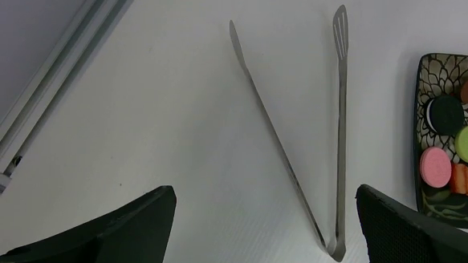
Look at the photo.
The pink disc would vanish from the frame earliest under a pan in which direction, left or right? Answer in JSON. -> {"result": "left"}
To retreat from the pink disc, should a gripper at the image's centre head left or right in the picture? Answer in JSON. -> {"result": "left"}
